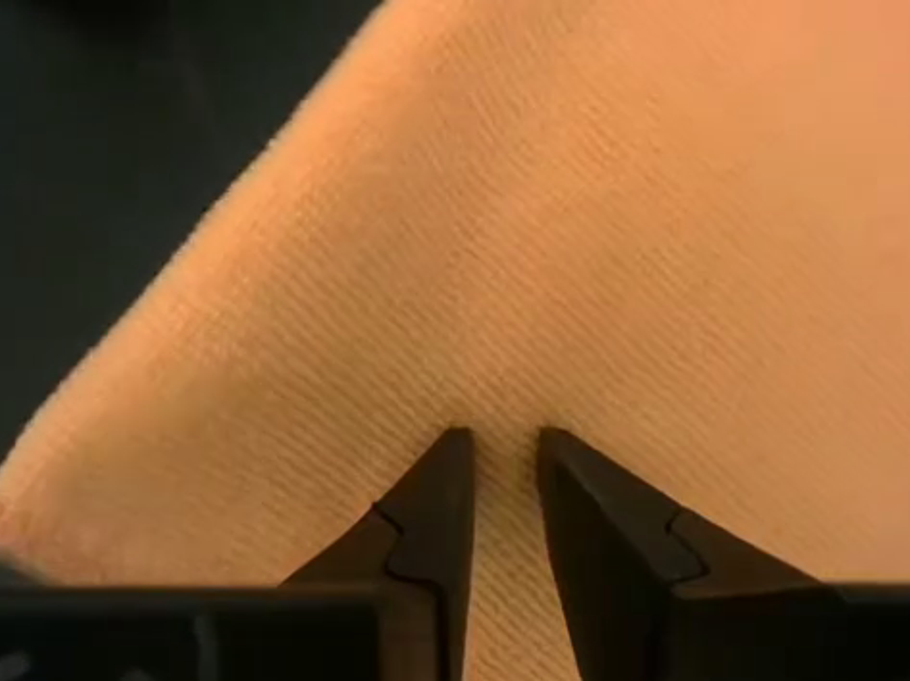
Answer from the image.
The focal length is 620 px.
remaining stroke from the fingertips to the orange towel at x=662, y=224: 0.6 inches
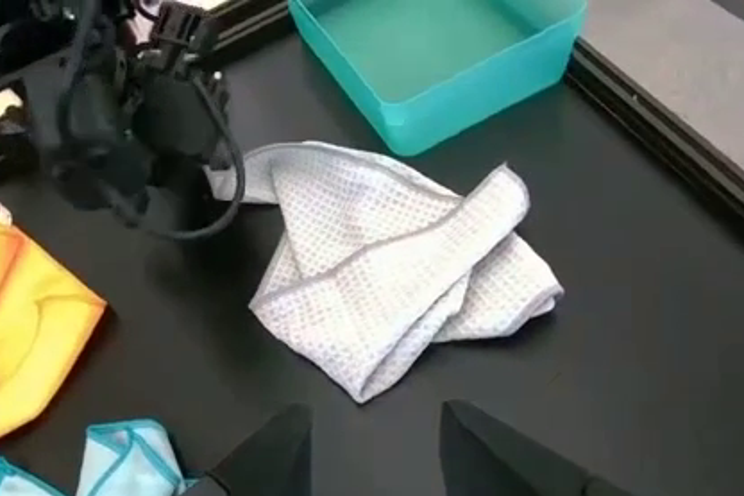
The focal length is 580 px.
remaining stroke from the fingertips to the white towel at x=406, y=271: 12.3 inches
